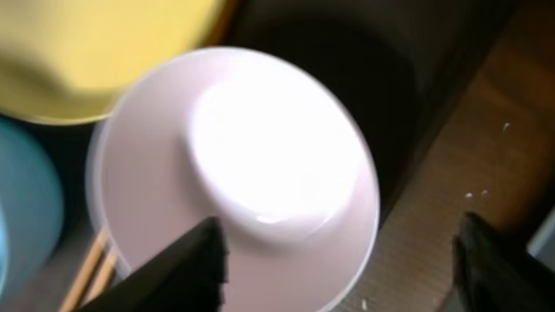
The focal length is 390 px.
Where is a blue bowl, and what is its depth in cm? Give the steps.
Position in the image: (10, 188)
Endpoints: (10, 125), (10, 291)
Span in the image = 291 - 125 = 166 px
Actual span ≈ 8.7 cm
Depth = focal length * actual span / span in the image = 390 * 8.7 / 166 = 20.4 cm
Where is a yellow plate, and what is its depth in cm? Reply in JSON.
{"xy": [91, 56], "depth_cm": 20.4}
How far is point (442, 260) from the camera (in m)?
0.195
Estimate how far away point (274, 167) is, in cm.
19.9
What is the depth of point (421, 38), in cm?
18.2
